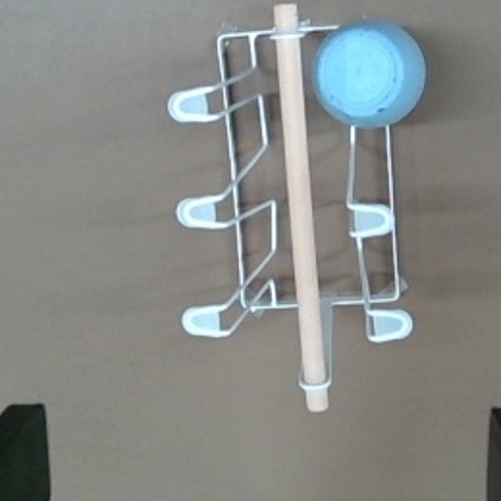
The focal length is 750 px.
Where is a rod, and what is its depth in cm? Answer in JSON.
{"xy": [299, 210], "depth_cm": 44.6}
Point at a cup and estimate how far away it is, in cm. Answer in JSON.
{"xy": [372, 72], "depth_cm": 44.3}
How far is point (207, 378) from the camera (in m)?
0.66
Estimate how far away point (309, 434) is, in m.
0.66
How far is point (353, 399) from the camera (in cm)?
65.6
